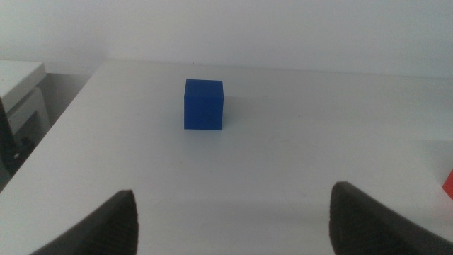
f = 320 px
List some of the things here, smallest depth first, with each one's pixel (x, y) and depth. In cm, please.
- red block: [447, 186], 35.7 cm
- blue cube: [203, 99], 40.8 cm

